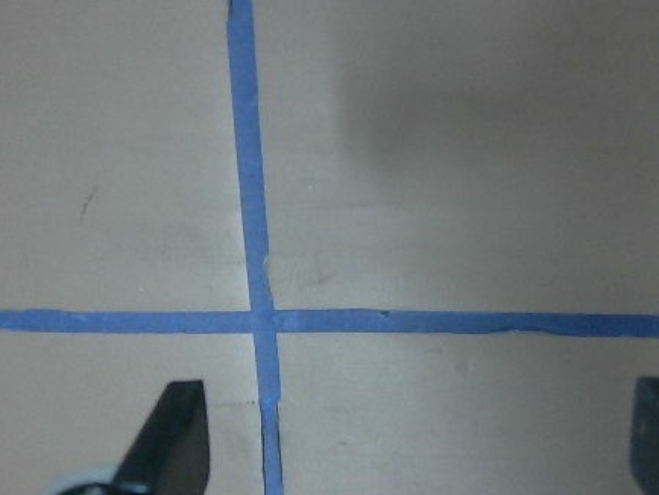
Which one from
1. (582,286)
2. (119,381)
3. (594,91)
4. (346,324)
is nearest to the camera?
(594,91)

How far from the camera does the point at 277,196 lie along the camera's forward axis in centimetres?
28.2

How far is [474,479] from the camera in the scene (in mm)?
305

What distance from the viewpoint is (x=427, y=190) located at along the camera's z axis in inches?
10.71

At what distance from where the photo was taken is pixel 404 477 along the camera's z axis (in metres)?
0.310

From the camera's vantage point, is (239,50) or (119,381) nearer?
(239,50)

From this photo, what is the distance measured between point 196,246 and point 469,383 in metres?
0.126

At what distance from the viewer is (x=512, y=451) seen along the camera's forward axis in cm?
29.9

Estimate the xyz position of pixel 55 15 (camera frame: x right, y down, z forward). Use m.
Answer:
(-0.105, -0.089, 0.275)

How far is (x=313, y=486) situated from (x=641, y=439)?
0.205m

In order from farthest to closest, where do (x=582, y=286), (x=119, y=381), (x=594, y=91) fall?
1. (x=119, y=381)
2. (x=582, y=286)
3. (x=594, y=91)

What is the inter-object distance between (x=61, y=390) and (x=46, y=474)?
0.046 m

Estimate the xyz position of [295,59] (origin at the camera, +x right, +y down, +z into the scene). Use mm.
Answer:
(-13, -70, 265)

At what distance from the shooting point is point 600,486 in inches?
11.69

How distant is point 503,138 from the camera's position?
262 millimetres

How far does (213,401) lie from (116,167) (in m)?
0.108

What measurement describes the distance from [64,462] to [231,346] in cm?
10.3

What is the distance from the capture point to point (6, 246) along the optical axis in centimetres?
30.7

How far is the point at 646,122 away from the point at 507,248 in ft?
0.225

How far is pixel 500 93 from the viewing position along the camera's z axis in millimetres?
257

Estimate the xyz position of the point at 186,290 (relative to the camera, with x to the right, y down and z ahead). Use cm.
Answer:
(-6.0, 1.8, 30.0)

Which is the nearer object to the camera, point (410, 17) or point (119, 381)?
point (410, 17)

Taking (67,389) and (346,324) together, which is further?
(67,389)
